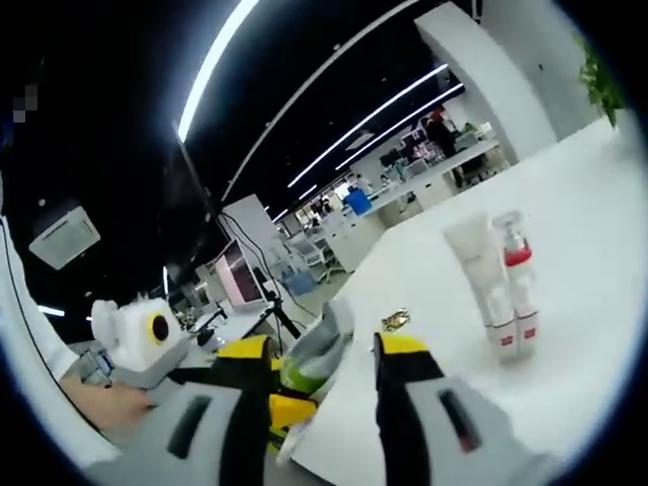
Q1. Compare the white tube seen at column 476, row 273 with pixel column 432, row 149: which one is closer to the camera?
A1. The white tube seen at column 476, row 273 is nearer the lens.

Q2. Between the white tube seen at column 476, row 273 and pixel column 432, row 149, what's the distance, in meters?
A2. It comes to 4.607 meters.

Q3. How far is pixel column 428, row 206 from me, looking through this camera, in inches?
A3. It's 84.7 inches away.

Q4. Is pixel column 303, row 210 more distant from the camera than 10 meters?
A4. no

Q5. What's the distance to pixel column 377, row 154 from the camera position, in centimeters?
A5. Pixel column 377, row 154 sits about 525.0 centimeters away.

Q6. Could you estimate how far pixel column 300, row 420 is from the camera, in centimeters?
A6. Maybe 11.2 centimeters.

